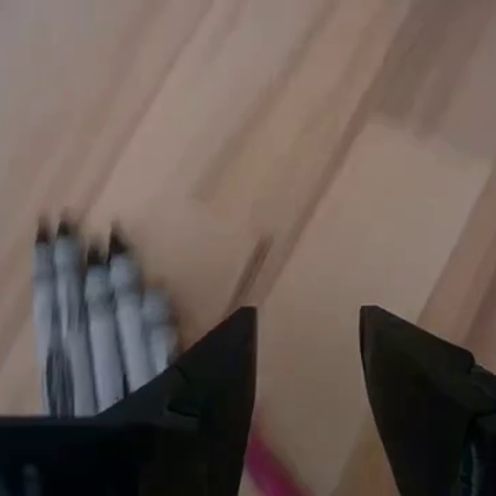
Q1. how much left or right till im lined up with the grey-white crayon at [66, 247]
A1. 82 millimeters left

Q2. Up or down, and how much, to bring the fingers in line with the grey-white crayon at [66, 247] in the wrist camera picture?
A2. 5 millimeters up

Q3. Along the approach direction, how far must the gripper still advance to reach the grey-white crayon at [66, 247]?
A3. around 46 millimeters

